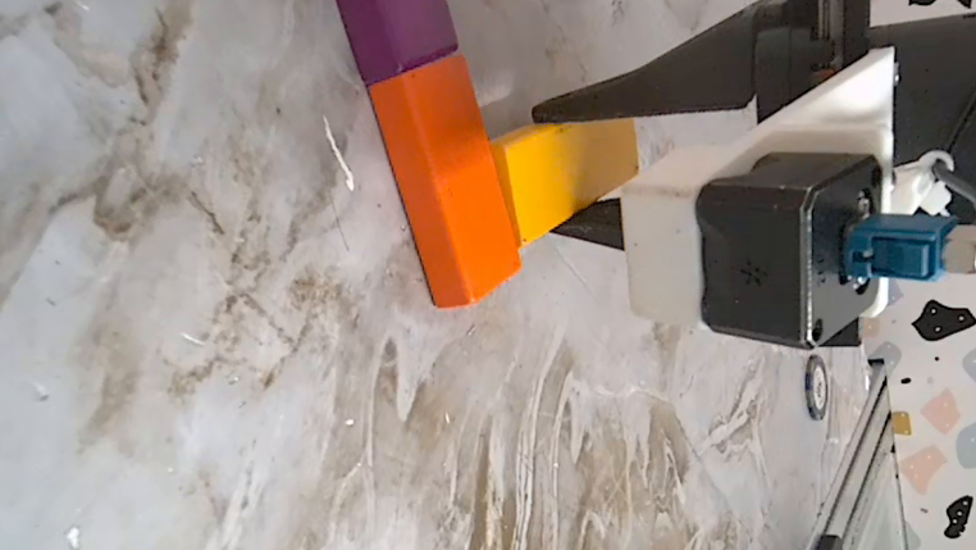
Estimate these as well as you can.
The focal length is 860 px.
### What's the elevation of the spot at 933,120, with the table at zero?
12.3 centimetres

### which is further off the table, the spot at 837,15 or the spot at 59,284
The spot at 837,15

